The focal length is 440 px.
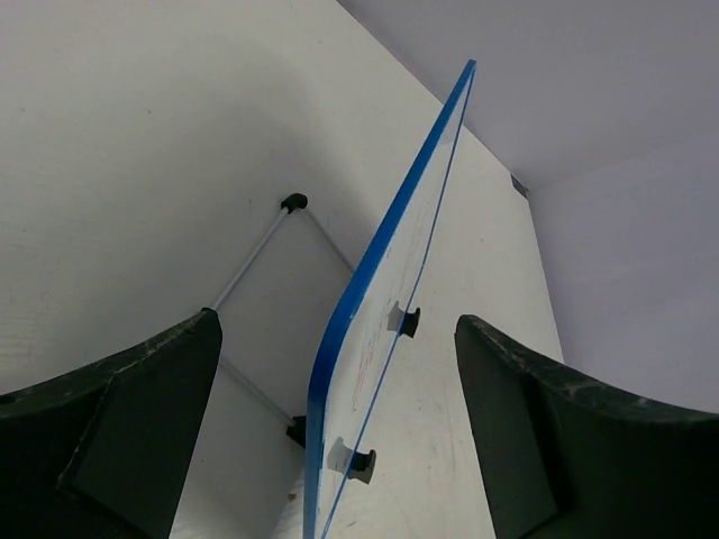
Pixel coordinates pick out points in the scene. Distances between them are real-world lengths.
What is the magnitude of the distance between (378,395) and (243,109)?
0.859ft

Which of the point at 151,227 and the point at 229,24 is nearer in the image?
the point at 151,227

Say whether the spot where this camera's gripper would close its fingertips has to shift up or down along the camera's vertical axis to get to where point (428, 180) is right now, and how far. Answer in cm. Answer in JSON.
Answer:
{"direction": "up", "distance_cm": 6.5}

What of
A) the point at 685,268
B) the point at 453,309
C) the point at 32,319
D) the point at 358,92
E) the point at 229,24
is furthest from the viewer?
the point at 685,268

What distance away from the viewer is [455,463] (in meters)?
0.47

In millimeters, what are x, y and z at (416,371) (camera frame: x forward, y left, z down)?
(452, -67, 100)

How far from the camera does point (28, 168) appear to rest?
0.21 m

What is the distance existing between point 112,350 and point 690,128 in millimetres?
1087

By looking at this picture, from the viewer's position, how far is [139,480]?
0.311 feet

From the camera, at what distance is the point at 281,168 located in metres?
0.36

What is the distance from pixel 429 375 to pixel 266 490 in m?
0.24

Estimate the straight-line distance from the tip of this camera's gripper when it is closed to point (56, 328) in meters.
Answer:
0.14

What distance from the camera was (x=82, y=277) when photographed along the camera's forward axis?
217mm

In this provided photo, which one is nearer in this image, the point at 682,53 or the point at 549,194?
the point at 682,53

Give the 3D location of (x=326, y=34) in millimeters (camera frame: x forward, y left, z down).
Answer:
(467, 26, -256)

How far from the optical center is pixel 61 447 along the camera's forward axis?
7.0 centimetres

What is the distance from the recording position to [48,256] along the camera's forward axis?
0.21 metres

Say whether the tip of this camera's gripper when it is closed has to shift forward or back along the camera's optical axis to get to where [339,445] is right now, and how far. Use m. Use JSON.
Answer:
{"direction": "forward", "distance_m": 0.050}

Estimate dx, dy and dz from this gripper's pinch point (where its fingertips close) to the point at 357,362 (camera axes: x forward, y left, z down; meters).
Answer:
(0.026, -0.008, 0.018)

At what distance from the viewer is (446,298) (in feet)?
1.80

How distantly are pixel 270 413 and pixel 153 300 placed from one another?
10.5cm

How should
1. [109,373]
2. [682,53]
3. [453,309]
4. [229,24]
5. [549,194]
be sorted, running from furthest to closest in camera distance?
[549,194]
[682,53]
[453,309]
[229,24]
[109,373]

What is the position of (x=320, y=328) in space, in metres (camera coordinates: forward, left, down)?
(0.349, 0.024, 0.043)

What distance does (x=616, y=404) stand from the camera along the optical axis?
0.07 metres

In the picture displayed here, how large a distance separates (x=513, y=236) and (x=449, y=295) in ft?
1.25

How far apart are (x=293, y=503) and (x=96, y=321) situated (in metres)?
0.17

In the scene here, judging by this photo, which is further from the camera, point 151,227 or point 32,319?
point 151,227
